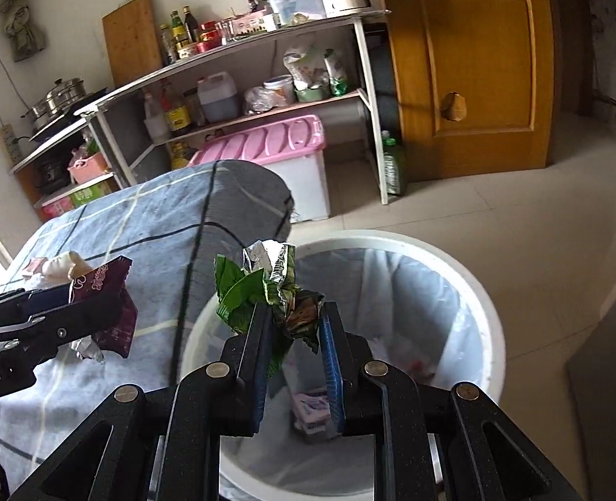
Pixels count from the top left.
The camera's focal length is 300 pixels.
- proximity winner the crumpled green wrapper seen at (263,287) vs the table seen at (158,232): the crumpled green wrapper
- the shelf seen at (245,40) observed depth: 30 inches
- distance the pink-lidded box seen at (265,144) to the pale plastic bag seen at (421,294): 37 inches
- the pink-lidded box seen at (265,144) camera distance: 41 inches
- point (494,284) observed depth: 30 inches
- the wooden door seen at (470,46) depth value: 32 inches
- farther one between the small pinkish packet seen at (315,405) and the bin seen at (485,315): the small pinkish packet
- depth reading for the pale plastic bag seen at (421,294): 11 inches
